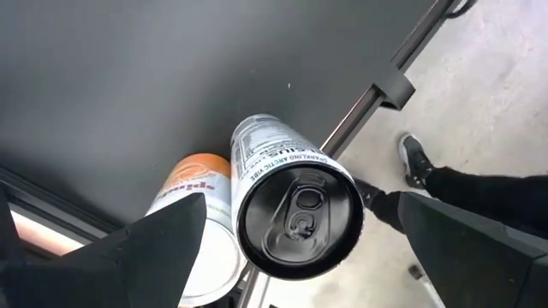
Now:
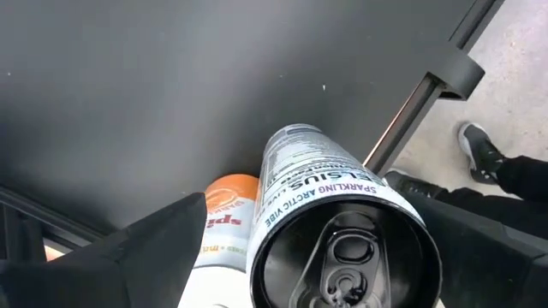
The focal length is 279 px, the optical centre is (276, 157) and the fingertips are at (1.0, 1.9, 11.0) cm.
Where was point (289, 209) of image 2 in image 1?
[268, 169]
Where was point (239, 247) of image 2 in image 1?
[214, 205]
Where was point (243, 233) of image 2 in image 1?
[217, 195]
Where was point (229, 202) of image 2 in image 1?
[203, 173]
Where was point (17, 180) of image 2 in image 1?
out of view
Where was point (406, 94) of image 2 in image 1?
[355, 99]
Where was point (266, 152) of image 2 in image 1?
[237, 135]
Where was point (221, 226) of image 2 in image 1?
[198, 189]
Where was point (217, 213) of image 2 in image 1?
[193, 180]
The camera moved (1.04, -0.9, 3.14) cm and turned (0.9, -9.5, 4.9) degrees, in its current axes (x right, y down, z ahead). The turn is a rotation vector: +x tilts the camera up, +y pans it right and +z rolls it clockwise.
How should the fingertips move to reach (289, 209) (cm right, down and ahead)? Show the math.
In image 1: (268, 169)
Lens distortion: small
Without the rotation = (268, 169) rotated by (-0.9, 9.5, -4.9) degrees = (316, 172)
Parallax in y = 172 - 209 = -37 px
Pixels from centre = 172 - 157 = 15 px
Depth = (focal length * move down - pixels from centre * move ahead) / parallax = (279 * (-0.9) - 15 * 3.14) / (-37) = (-251.1 - 47.1) / (-37) = -298.2 / (-37) = 8.1 cm
Right of the camera = (x - centre x) * depth / focal length = (289 - 276) * 8.1 / 279 = 0.4 cm
Down from the camera = (y - centre y) * depth / focal length = (209 - 157) * 8.1 / 279 = 1.5 cm
Offset = (right, down, depth) - fingertips = (0.4, 1.5, 8.1) - (1.0, 1.9, 11.0) = (-0.6, -0.4, -2.9) cm
Between the fingers? maybe
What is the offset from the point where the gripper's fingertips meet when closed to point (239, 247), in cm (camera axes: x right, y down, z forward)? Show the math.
In image 1: (214, 205)
Lens distortion: small
Without the rotation = (214, 205) rotated by (-0.9, 9.5, -4.9) degrees = (265, 212)
Parallax in y = 212 - 247 = -35 px
Pixels from centre = 212 - 157 = 55 px
Depth = (focal length * move down - pixels from centre * move ahead) / parallax = (279 * (-0.9) - 55 * 3.14) / (-35) = (-251.1 - 172.7) / (-35) = -423.8 / (-35) = 12.1 cm
Right of the camera = (x - centre x) * depth / focal length = (239 - 276) * 12.1 / 279 = -1.6 cm
Down from the camera = (y - centre y) * depth / focal length = (247 - 157) * 12.1 / 279 = 3.9 cm
Offset = (right, down, depth) - fingertips = (-1.6, 3.9, 12.1) - (1.0, 1.9, 11.0) = (-2.6, 2.0, 1.1) cm
Between the fingers? no
